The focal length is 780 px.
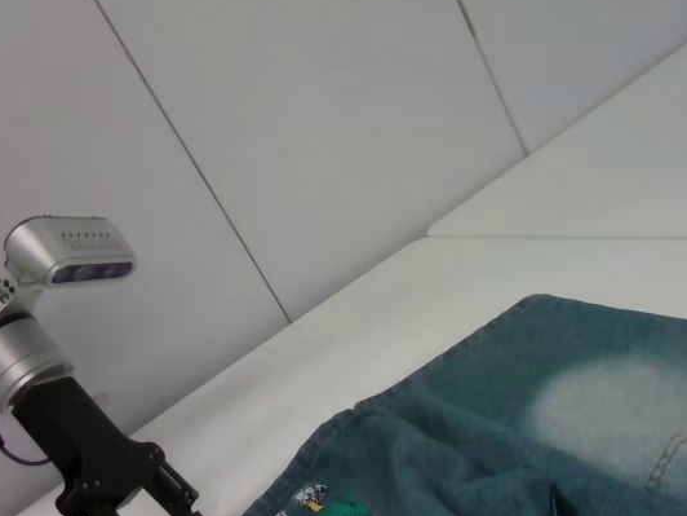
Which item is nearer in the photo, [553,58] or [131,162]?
[131,162]

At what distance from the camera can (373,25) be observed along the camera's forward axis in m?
0.92

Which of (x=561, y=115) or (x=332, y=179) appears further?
(x=561, y=115)

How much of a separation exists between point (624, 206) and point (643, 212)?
34mm

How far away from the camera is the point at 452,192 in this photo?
0.98m

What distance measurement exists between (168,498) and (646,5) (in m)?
0.91

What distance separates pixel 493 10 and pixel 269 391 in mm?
552

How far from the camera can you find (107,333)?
0.84 meters

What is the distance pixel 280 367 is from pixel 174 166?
0.802ft

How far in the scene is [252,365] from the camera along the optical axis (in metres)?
0.84

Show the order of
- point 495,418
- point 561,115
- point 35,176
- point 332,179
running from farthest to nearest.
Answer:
point 561,115 > point 332,179 > point 35,176 > point 495,418

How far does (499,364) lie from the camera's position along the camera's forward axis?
0.56m

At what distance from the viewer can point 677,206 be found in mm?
658

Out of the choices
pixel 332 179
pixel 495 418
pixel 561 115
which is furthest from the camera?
pixel 561 115

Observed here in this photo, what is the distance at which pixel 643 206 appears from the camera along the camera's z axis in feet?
2.28

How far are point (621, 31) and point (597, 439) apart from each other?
2.561 ft

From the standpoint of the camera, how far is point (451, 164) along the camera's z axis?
3.211ft

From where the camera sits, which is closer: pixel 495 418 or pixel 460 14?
pixel 495 418

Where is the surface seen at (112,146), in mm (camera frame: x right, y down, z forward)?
(-236, -114, 816)

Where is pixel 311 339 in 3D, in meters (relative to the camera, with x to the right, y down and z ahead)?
(-0.033, 0.086, 0.822)

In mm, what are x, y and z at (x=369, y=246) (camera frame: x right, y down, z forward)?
(32, -14, 949)

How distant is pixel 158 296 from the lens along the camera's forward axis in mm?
853

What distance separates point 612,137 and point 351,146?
306 millimetres
